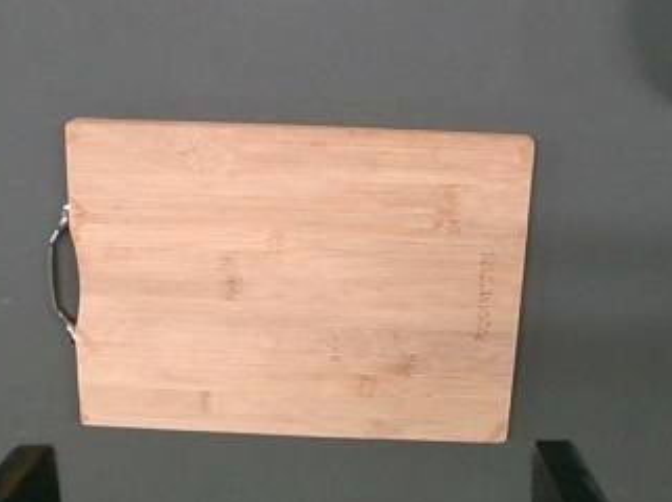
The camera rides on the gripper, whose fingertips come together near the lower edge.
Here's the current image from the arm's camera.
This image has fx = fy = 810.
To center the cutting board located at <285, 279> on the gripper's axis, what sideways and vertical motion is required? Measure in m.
0.038 meters left; 0.043 meters down

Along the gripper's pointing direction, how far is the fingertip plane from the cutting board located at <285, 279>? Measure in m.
Approx. 0.434 meters

